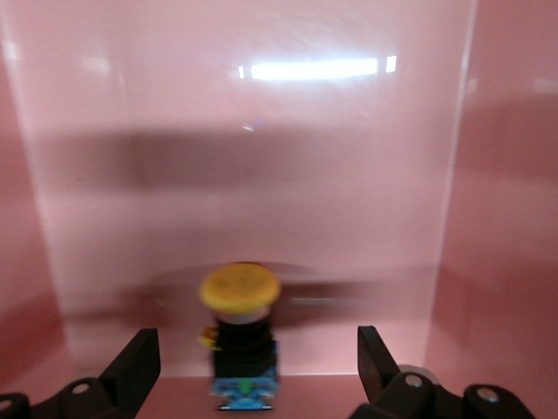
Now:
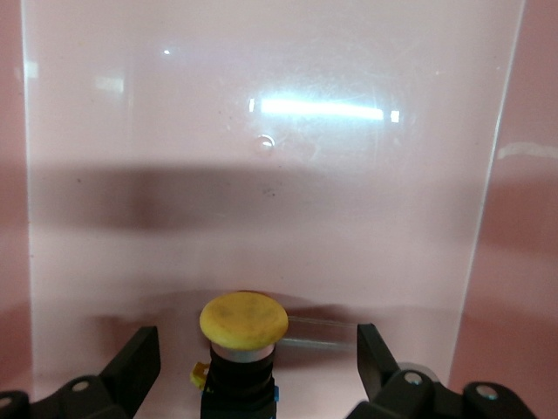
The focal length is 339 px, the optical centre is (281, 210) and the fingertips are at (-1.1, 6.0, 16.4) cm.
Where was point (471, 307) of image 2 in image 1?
[447, 254]
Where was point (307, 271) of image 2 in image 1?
[296, 238]
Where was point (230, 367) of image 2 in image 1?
[231, 328]
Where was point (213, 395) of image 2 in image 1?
[221, 351]
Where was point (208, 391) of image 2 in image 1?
[217, 348]
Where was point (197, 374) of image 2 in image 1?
[205, 336]
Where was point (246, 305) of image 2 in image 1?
[241, 275]
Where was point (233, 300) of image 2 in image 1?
[229, 272]
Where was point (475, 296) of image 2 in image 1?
[451, 241]
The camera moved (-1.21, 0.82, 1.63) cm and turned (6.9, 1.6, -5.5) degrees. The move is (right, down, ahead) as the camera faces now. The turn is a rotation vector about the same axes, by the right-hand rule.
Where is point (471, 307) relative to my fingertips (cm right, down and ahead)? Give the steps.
Match in image 1: (447, 254)
Lens distortion: small
With the camera's turn undone = (447, 254) rotated by (-6.9, -1.6, 5.5) degrees = (433, 311)
Parallax in x = 433 - 471 = -38 px
Pixels from centre = 433 - 281 = 152 px
Depth = (focal length × move right - pixels from centre × move ahead) / parallax = (339 × (-1.21) - 152 × 1.63) / (-38) = (-410.19 - 247.76) / (-38) = -657.95 / (-38) = 17.3 cm
Right of the camera = (x - centre x) × depth / focal length = (471 - 281) × 17.3 / 339 = 9.7 cm
Down from the camera = (y - centre y) × depth / focal length = (307 - 210) × 17.3 / 339 = 5.0 cm
From the fingertips = (right, down, depth) - fingertips = (9.7, 5.0, 17.3) - (-1.1, 6.0, 16.4) = (10.8, -1.0, 0.9) cm
Between the fingers? no
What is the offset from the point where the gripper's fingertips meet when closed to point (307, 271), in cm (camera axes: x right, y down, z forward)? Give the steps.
Match in image 1: (296, 238)
Lens distortion: small
With the camera's turn undone = (296, 238) rotated by (-6.9, -1.6, 5.5) degrees = (282, 281)
Parallax in x = 282 - 307 = -25 px
Pixels from centre = 282 - 281 = 1 px
Depth = (focal length × move right - pixels from centre × move ahead) / parallax = (339 × (-1.21) - 1 × 1.63) / (-25) = (-410.19 - 1.63) / (-25) = -411.82 / (-25) = 16.5 cm
Right of the camera = (x - centre x) × depth / focal length = (307 - 281) × 16.5 / 339 = 1.3 cm
Down from the camera = (y - centre y) × depth / focal length = (271 - 210) × 16.5 / 339 = 3.0 cm
From the fingertips = (right, down, depth) - fingertips = (1.3, 3.0, 16.5) - (-1.1, 6.0, 16.4) = (2.4, -3.0, 0.1) cm
Between the fingers? no
